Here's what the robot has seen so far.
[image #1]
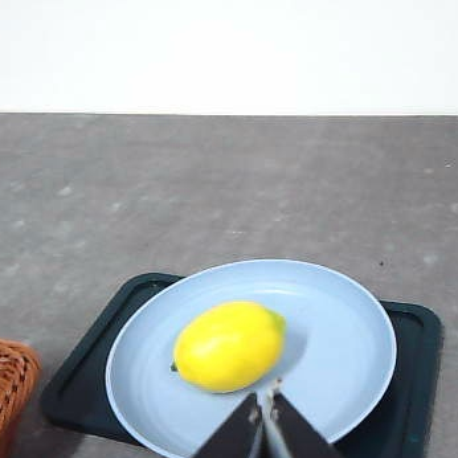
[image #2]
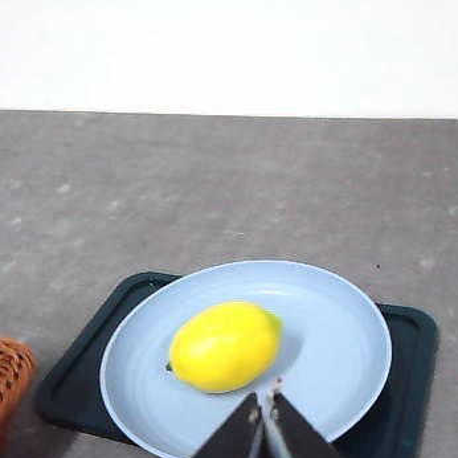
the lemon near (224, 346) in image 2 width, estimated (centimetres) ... 7.0
